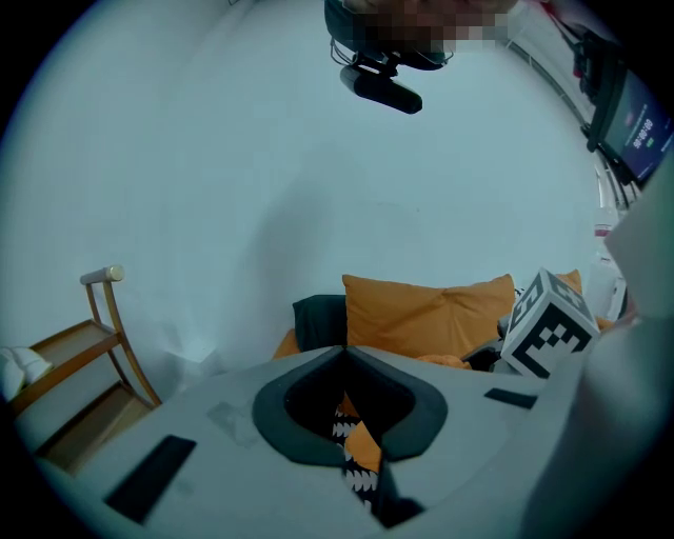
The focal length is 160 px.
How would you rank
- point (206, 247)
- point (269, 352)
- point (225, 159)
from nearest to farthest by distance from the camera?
1. point (225, 159)
2. point (206, 247)
3. point (269, 352)

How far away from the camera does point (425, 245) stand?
18.28 inches

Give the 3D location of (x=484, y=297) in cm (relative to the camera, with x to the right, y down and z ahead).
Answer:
(34.6, 6.9, 29.3)

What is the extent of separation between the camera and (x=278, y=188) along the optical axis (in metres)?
0.419

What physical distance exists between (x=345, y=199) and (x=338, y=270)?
208 mm

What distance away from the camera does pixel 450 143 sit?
0.396 m

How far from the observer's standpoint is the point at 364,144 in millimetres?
399

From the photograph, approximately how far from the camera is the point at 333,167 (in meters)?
0.413

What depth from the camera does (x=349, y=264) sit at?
18.43 inches

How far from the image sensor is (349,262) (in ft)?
1.533

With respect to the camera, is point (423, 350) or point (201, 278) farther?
point (201, 278)

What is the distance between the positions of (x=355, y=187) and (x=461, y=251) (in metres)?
0.422

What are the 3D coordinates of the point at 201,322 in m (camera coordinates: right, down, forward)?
(-0.532, 0.212, 0.489)

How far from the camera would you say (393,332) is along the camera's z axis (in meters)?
0.288

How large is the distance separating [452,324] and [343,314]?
0.259 meters

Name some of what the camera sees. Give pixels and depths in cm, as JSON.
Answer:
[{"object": "orange back cushion", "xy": [427, 316], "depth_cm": 29.5}]

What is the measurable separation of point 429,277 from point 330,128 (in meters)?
0.560

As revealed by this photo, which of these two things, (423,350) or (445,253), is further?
(445,253)
